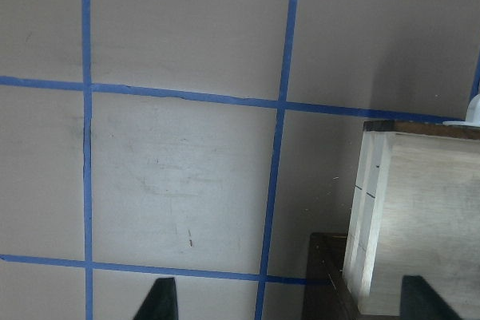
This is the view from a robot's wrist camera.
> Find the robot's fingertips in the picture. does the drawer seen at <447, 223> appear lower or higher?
higher
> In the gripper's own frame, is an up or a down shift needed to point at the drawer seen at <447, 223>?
down
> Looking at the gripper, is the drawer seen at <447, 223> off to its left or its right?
right
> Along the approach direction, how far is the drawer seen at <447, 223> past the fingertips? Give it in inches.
8.5
